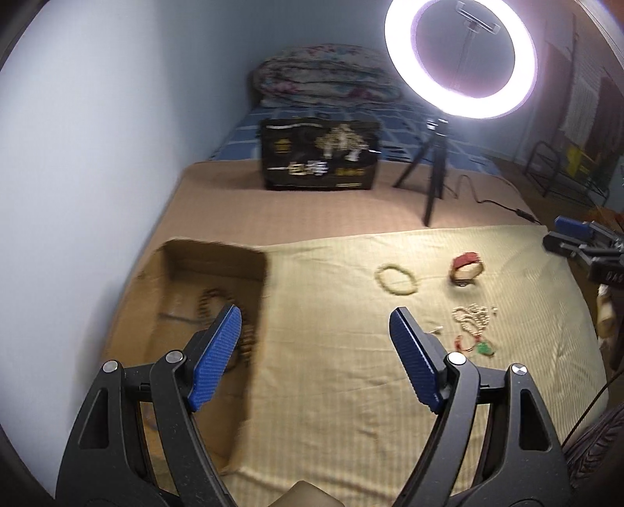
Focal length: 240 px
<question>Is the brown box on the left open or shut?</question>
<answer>The brown box is open.</answer>
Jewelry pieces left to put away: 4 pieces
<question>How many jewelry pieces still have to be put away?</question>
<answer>There are 4 pieces left to put away.</answer>
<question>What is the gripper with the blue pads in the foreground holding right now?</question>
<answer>nothing</answer>
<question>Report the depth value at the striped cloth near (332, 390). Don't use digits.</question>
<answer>Nine inches</answer>
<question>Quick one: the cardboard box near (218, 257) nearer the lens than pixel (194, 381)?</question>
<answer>No</answer>
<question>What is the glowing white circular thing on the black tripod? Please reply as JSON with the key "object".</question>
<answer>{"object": "ring light"}</answer>
